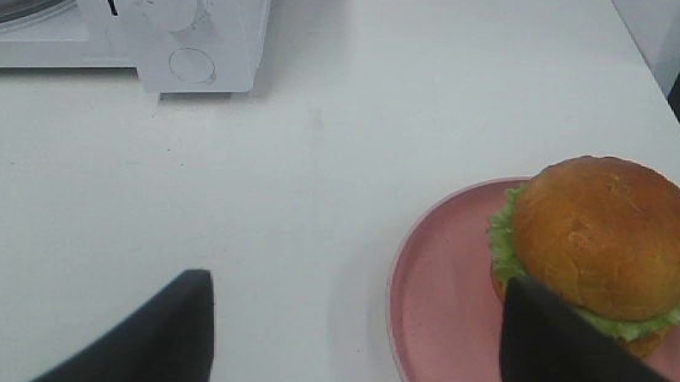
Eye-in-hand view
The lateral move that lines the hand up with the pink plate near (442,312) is 5.0 centimetres to the right.
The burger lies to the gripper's right.
